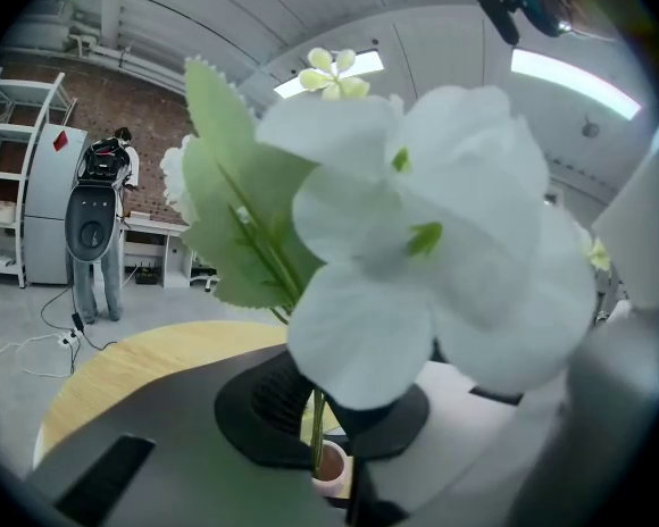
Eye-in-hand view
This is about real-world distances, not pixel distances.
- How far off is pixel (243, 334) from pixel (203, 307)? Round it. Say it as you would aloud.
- Five feet.
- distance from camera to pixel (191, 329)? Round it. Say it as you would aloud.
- One foot.
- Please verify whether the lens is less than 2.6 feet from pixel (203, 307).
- No.
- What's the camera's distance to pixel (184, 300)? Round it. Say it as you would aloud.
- Five feet.
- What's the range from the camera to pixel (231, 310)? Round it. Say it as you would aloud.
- Five feet.
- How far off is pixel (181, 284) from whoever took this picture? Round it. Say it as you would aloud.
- Five feet.
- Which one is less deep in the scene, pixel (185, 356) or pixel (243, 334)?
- Pixel (185, 356).
